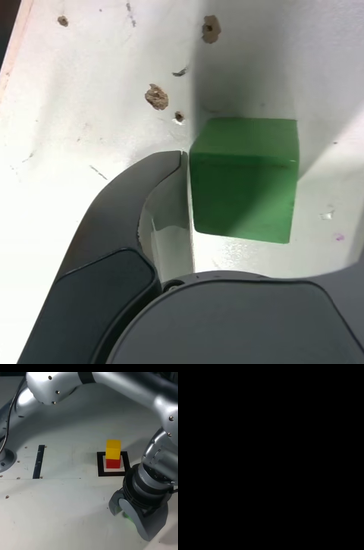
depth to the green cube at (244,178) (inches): 4.1
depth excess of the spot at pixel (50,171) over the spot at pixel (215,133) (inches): 2.8
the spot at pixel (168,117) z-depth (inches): 5.8
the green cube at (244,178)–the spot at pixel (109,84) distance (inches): 3.4
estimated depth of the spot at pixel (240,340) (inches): 2.0
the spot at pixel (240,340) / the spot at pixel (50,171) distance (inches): 6.8
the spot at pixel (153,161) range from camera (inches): 4.3
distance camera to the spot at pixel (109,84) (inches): 5.8
